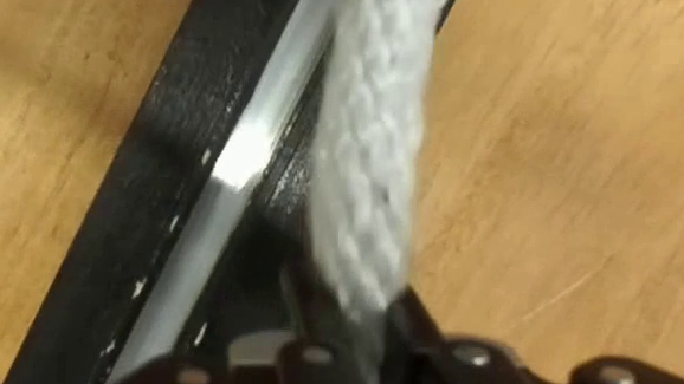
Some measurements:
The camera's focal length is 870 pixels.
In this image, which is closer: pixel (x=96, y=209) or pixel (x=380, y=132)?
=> pixel (x=380, y=132)
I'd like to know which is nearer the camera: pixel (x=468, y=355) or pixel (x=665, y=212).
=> pixel (x=468, y=355)
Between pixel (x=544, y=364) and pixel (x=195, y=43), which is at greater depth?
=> pixel (x=544, y=364)
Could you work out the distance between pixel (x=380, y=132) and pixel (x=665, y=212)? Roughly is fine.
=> 22 centimeters
